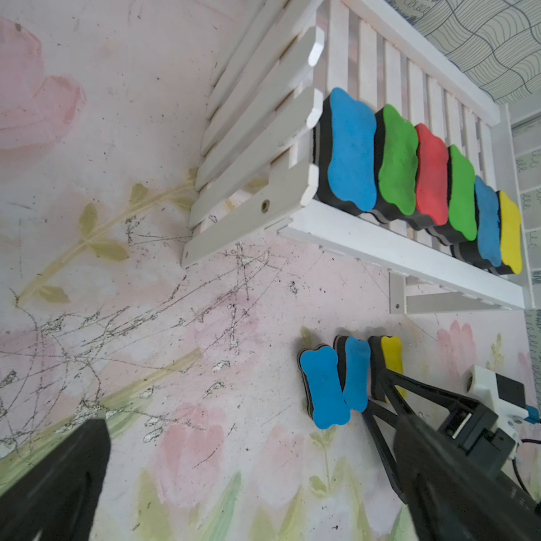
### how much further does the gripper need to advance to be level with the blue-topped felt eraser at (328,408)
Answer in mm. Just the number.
147

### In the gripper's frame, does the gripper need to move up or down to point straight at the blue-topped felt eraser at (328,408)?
down

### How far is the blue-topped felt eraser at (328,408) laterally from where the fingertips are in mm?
76 to the right

